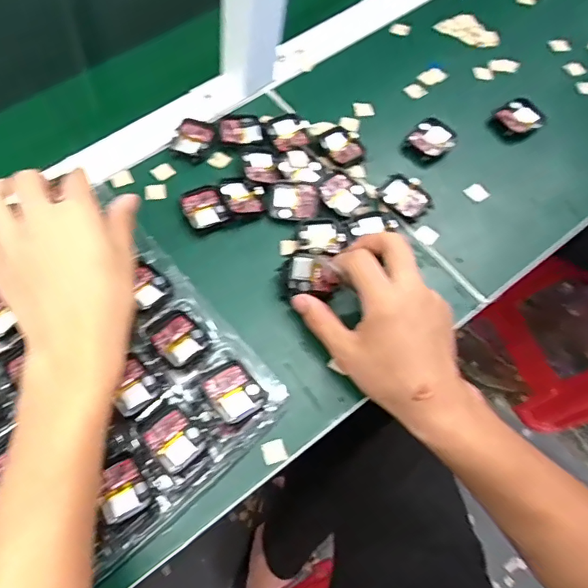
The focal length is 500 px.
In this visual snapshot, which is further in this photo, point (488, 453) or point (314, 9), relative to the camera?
point (314, 9)

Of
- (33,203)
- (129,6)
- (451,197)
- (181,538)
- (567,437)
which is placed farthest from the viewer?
(567,437)

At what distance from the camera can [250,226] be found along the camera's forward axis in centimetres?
45.0

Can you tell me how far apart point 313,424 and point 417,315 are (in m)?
0.11

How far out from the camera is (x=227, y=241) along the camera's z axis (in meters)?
0.44

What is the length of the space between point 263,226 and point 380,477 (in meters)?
0.36

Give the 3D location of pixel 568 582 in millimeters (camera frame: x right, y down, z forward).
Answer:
(188, 202, 381)

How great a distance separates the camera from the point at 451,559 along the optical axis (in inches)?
22.55

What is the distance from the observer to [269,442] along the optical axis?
379mm

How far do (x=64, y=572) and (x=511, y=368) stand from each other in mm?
1233

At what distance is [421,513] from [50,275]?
506 mm

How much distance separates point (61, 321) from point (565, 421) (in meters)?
1.21

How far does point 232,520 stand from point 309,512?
0.40 m

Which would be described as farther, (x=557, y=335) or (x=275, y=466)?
(x=557, y=335)

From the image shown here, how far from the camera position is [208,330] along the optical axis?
37.8cm

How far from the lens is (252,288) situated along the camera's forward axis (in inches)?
17.05

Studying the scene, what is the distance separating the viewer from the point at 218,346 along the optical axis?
377mm

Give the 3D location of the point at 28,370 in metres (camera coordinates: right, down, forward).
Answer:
(-0.157, 0.045, 0.272)

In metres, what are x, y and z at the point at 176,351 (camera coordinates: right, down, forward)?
(-0.091, 0.044, 0.367)

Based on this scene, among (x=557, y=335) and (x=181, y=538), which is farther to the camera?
(x=557, y=335)

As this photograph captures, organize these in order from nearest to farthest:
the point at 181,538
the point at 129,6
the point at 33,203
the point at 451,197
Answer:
1. the point at 33,203
2. the point at 181,538
3. the point at 451,197
4. the point at 129,6

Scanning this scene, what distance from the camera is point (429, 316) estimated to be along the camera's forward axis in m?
0.38

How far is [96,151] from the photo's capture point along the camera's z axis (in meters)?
0.45
